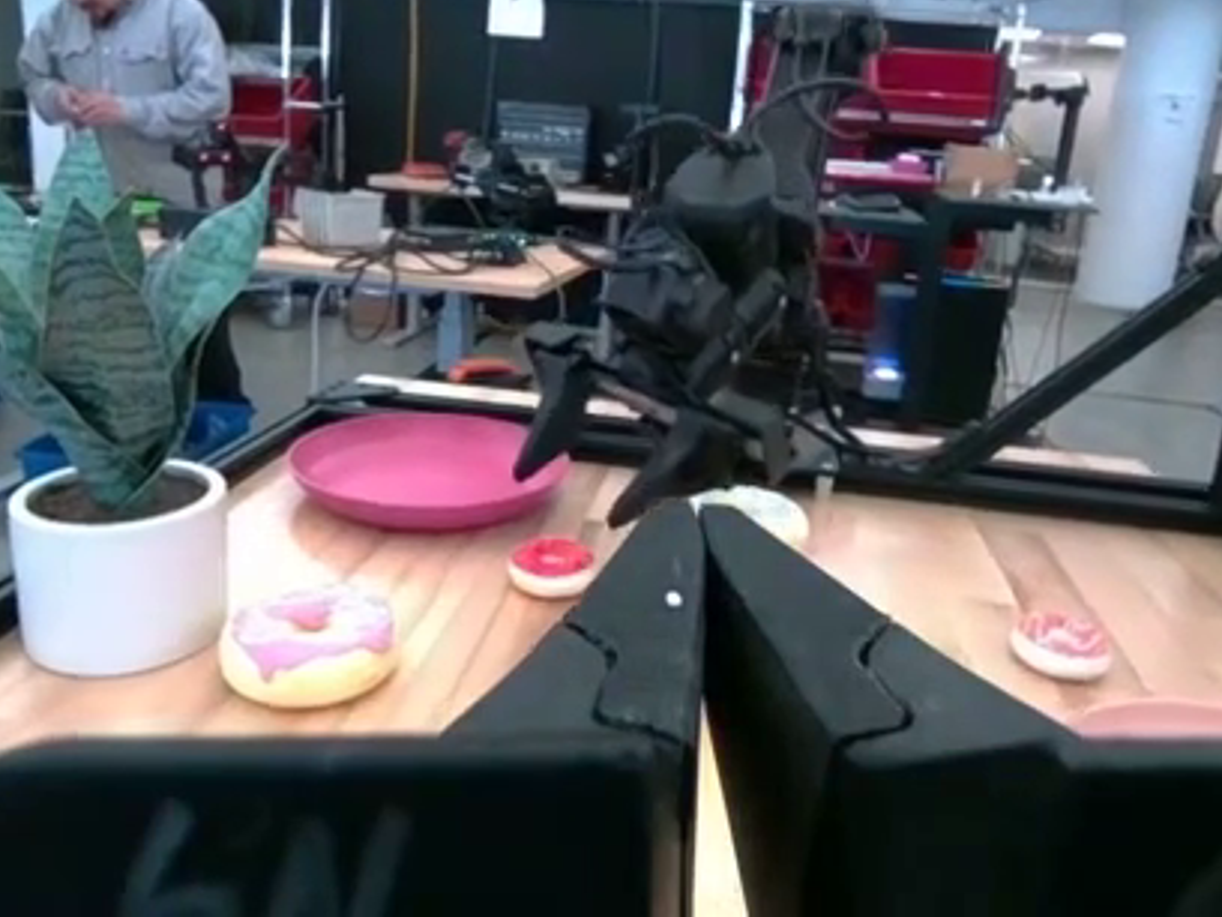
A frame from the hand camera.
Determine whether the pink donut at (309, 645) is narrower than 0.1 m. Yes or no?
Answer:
yes
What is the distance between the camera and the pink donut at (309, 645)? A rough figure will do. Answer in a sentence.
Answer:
That's 0.44 m.
